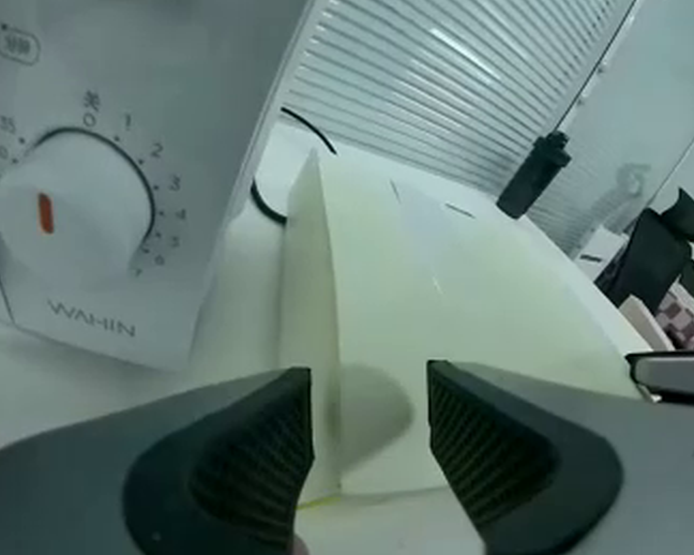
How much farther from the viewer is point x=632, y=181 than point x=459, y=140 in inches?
13.9 inches
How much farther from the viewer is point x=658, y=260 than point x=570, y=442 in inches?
43.7 inches
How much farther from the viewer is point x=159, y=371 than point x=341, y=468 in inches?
2.0 inches
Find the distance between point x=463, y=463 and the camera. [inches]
3.4 inches
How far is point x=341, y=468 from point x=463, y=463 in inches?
1.5 inches
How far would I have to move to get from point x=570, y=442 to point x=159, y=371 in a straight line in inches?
6.6 inches
